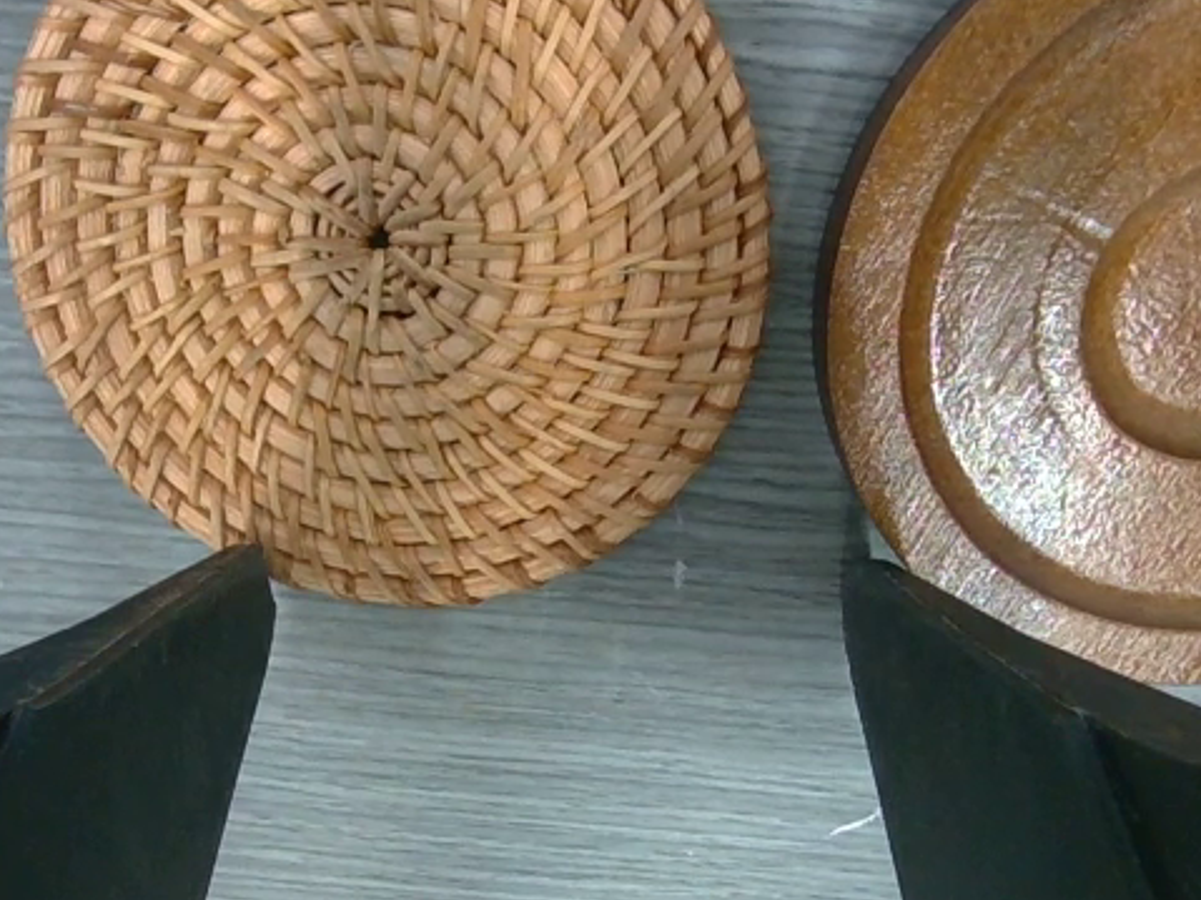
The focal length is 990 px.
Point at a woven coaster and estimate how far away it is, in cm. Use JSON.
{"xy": [387, 209], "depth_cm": 13.2}
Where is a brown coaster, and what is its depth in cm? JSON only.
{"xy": [1101, 256], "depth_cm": 12.7}
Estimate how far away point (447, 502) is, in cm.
14.5
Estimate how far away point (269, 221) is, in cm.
13.4
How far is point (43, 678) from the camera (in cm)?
9.2
